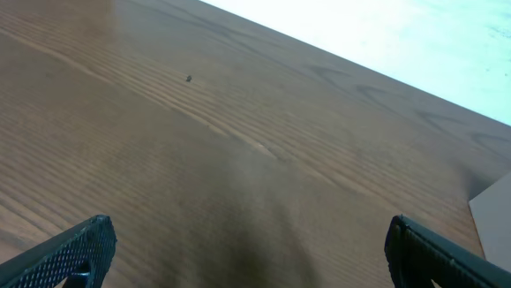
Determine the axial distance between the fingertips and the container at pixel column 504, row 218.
Along the tool axis, the container at pixel column 504, row 218 sits beyond the tool tip by 15.6 centimeters.
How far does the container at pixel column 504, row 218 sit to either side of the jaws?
To line the gripper up with the container at pixel column 504, row 218, it needs to move 27.0 centimeters right.
